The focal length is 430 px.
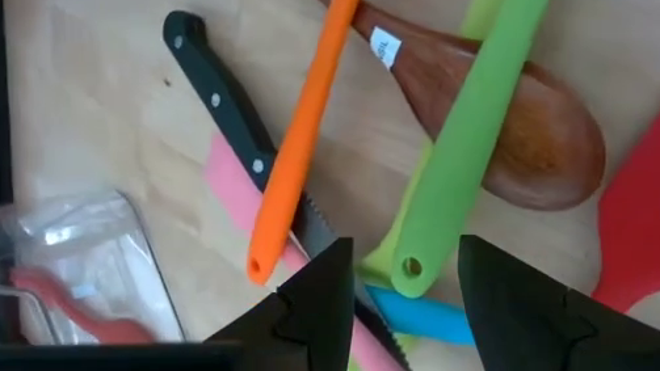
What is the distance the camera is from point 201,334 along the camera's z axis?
27.7cm

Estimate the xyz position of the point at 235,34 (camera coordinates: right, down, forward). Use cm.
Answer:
(-4.4, -7.1, 20.3)

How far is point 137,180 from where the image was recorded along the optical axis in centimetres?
27.9

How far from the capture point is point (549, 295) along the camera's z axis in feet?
0.23

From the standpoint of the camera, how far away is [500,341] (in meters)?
0.08

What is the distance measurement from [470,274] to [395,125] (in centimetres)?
8.4

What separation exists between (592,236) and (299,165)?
0.11m

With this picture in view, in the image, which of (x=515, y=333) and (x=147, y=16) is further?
(x=147, y=16)

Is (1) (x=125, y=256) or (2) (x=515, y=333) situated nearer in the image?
(2) (x=515, y=333)

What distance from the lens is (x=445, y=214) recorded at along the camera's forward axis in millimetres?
123

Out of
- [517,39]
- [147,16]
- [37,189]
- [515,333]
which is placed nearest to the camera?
[515,333]

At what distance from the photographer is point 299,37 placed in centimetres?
18.2

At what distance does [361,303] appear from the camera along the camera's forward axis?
164 millimetres

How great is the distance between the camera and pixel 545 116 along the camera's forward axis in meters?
0.12

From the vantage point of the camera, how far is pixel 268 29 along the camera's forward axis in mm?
191

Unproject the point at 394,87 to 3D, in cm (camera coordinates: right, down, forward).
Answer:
(2.5, -3.8, 16.2)

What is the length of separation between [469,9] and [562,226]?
7.8cm

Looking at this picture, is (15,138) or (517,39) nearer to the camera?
(517,39)

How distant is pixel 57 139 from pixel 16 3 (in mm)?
99

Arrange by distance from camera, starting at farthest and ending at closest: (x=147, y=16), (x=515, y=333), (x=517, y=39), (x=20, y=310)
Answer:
(x=20, y=310) → (x=147, y=16) → (x=517, y=39) → (x=515, y=333)

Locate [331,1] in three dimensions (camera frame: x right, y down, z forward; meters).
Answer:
(0.001, -0.063, 0.145)

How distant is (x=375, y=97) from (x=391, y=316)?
85 millimetres

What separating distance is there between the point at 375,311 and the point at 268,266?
5.0cm
